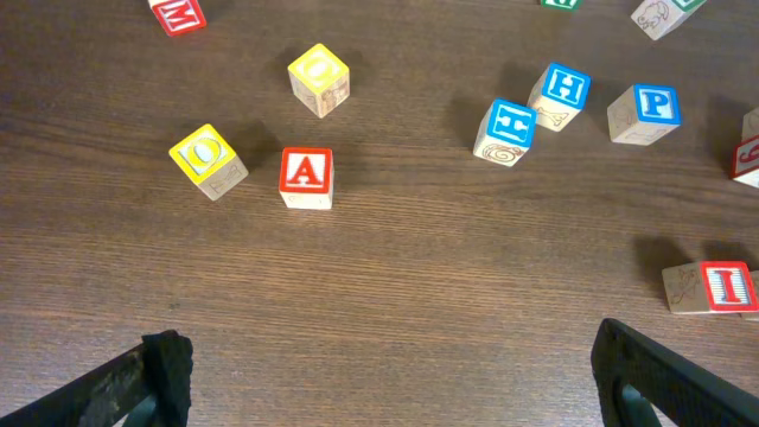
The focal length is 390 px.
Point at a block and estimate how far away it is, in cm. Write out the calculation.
Pixel: (204, 154)
Edges: (187, 136), (231, 187)
Span in the image = sqrt((231 - 187)**2 + (187 - 136)**2) = 67 px
Physical span ~ 4.1 cm
Distance = focal length * physical span / span in the image = 390 * 4.1 / 67 = 23.9 cm
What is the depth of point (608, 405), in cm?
8.5
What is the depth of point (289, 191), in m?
0.231
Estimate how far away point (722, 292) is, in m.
0.228
